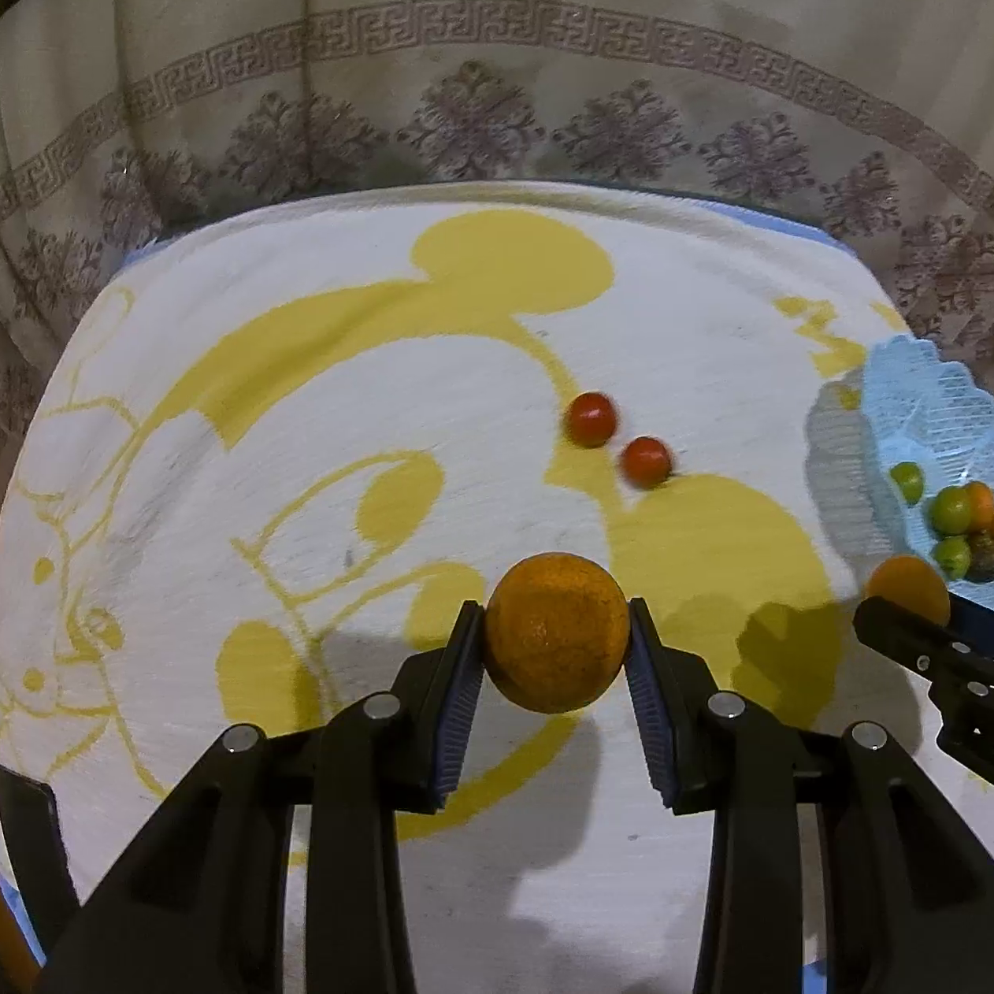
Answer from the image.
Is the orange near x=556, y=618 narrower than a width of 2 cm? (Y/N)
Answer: N
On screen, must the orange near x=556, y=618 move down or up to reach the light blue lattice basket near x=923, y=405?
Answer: Up
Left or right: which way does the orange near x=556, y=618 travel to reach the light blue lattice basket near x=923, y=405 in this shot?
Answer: Right
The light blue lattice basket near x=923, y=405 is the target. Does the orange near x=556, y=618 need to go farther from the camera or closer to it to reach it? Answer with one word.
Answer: Farther
